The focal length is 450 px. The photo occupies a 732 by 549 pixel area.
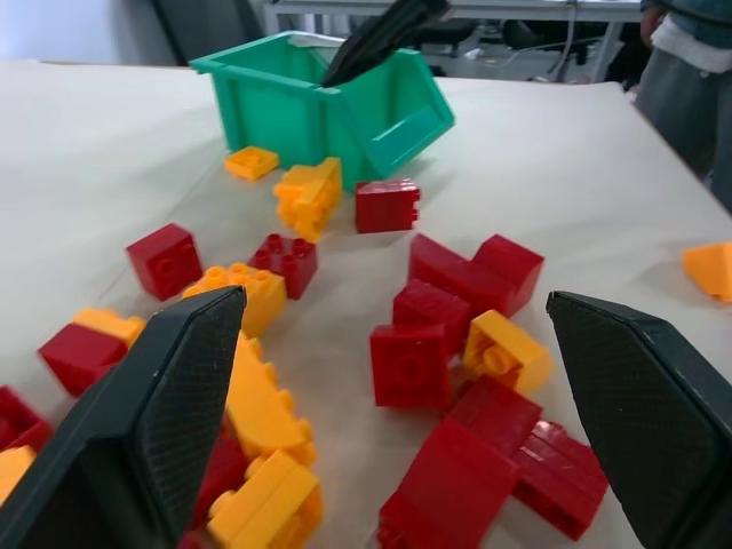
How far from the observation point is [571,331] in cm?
9.5

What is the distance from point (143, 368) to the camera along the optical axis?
0.210ft

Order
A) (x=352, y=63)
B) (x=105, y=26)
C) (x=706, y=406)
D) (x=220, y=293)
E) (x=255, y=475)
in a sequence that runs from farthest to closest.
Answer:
1. (x=105, y=26)
2. (x=352, y=63)
3. (x=255, y=475)
4. (x=220, y=293)
5. (x=706, y=406)

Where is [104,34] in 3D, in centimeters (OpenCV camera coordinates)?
(-52.3, -48.4, 89.4)

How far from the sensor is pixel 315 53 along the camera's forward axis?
1.435 ft

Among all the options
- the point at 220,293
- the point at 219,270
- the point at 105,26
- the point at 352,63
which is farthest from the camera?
the point at 105,26

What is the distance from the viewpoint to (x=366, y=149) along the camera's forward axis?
13.86 inches

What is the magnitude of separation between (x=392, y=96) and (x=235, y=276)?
0.297 metres

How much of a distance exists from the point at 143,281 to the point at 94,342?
0.256ft

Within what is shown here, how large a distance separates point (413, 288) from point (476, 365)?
50 millimetres

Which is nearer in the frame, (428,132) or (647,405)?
(647,405)

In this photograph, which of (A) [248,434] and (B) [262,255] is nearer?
(A) [248,434]

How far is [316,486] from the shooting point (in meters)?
0.154

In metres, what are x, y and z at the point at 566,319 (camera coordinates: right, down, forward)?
(0.043, 0.009, 0.097)

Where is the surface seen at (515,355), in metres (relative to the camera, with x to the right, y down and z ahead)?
(0.067, 0.036, 0.202)

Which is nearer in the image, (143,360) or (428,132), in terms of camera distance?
(143,360)

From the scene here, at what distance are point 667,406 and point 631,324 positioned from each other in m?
0.015

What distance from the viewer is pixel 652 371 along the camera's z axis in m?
0.068

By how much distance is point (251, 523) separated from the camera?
5.59 inches

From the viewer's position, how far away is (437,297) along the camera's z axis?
23.2 centimetres

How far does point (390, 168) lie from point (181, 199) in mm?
177

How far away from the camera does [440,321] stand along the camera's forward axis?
0.216 meters

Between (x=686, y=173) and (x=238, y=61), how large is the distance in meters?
0.438
